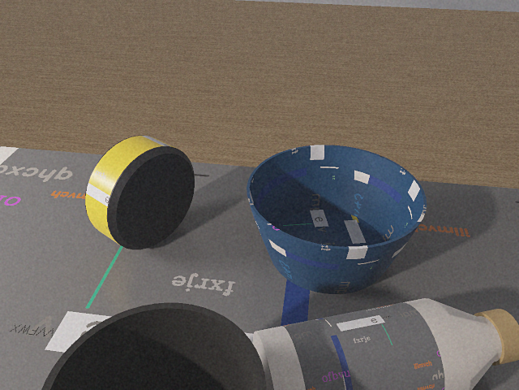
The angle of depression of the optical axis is 36 deg.
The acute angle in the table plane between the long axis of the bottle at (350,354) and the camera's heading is 76 deg.
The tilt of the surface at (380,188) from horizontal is 74 deg.
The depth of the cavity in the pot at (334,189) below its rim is 55 mm.
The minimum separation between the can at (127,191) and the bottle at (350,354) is 131 mm.
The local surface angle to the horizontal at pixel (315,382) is 35 deg.
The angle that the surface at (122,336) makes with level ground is 88 deg.
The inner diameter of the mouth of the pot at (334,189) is 125 mm.
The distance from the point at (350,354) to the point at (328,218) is 181 mm.
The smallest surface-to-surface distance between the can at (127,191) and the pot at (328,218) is 51 mm.
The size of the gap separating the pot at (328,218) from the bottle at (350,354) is 35 mm.
